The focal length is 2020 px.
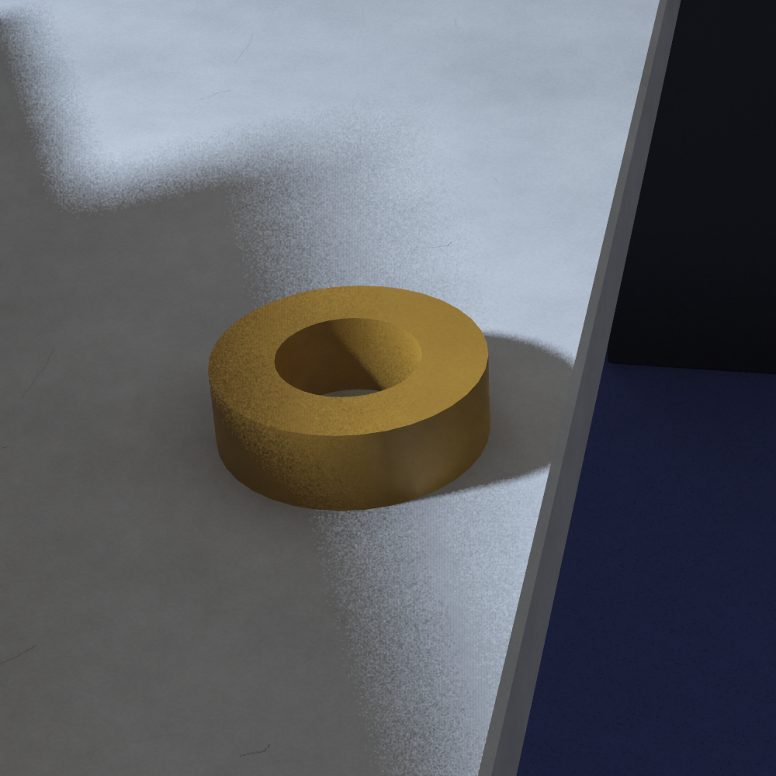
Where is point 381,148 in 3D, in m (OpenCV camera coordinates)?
(-0.002, -0.067, 0.563)

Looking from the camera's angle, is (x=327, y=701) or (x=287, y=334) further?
(x=287, y=334)

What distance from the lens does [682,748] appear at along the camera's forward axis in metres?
1.460

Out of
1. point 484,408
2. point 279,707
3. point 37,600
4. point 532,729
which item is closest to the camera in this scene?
point 279,707

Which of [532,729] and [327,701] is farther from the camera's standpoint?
[532,729]

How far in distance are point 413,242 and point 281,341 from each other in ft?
0.276

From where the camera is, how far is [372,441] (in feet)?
1.354

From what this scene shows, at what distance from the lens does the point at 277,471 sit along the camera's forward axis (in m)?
0.421

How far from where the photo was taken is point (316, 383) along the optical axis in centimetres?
45.7

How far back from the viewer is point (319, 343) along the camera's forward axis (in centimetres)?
45.2

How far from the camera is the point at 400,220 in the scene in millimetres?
527

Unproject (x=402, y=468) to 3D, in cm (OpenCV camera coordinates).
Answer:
(0.3, 1.7, 41.8)

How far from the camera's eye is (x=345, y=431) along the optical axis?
41.3 cm

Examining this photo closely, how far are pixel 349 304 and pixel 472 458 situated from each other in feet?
0.160

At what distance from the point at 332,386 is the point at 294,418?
0.140 ft

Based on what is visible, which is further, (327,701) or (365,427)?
(365,427)

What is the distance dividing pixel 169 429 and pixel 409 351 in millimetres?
56

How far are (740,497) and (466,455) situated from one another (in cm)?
131.3

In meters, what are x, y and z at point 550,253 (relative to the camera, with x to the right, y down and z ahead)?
(0.041, -0.034, 0.509)

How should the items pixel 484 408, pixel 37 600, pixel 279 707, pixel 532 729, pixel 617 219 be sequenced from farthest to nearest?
pixel 532 729 → pixel 617 219 → pixel 484 408 → pixel 37 600 → pixel 279 707

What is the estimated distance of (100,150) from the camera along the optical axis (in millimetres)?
571

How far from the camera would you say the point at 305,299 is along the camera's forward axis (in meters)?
0.458

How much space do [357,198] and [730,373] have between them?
1372 millimetres
